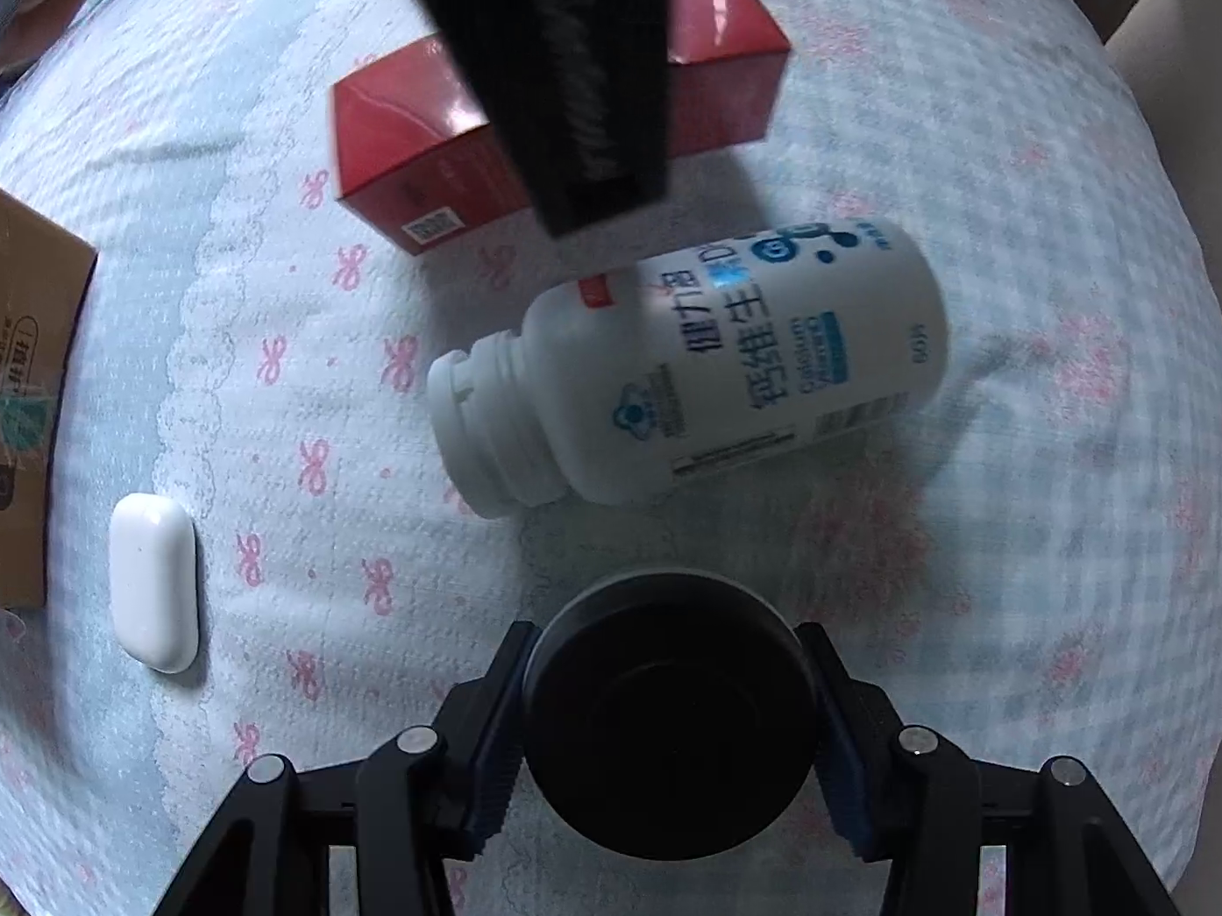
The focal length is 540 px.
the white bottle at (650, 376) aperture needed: 0.042 meters
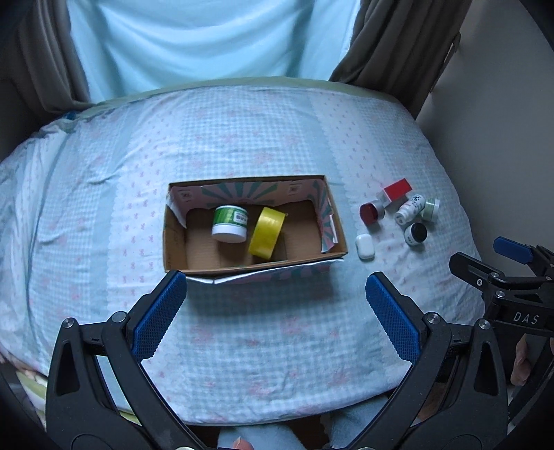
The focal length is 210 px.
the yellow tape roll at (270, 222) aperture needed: 0.042 meters
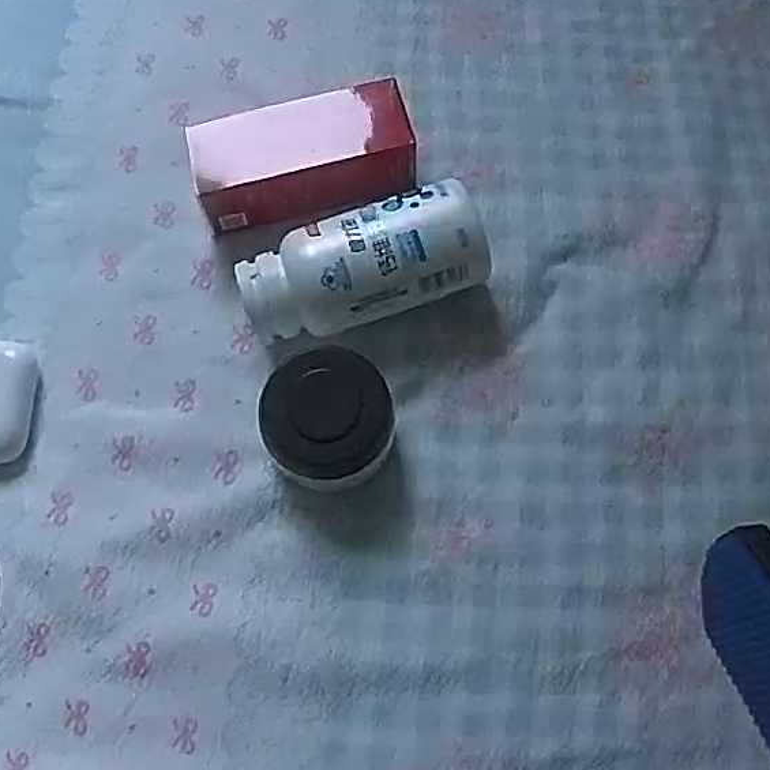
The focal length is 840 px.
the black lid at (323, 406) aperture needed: 0.051 meters
